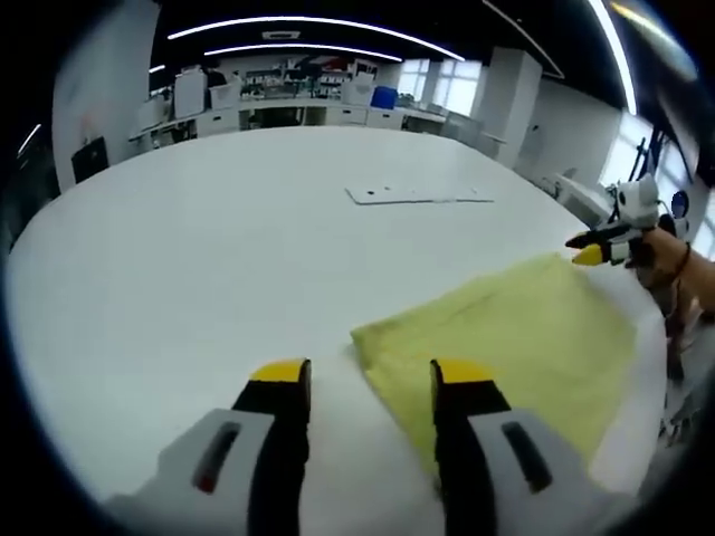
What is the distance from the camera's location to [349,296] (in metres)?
0.20

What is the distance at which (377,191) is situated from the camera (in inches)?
13.99

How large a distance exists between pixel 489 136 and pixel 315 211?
3.36 m

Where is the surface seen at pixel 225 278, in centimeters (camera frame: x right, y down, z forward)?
(-13.0, 1.4, 18.6)

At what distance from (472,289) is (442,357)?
0.09 metres

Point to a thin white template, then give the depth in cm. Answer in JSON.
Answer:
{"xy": [419, 195], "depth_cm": 36.6}

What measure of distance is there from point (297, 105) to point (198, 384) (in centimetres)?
228.3

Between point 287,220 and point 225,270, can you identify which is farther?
point 287,220

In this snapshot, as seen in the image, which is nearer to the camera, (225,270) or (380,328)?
(380,328)

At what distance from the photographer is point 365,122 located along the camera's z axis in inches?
77.78

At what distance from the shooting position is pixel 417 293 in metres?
0.21

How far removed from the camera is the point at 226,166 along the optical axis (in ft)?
1.27

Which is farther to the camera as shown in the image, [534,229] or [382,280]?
[534,229]

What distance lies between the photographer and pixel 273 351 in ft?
0.48

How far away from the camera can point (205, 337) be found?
0.14m

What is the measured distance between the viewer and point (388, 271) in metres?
0.22

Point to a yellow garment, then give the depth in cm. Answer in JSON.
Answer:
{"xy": [508, 335], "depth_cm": 17.8}

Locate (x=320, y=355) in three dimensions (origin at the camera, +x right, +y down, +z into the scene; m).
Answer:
(-0.033, 0.064, 0.151)

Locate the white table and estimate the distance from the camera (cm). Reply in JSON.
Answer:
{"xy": [201, 257], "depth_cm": 20.0}

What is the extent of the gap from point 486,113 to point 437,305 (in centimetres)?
451.8
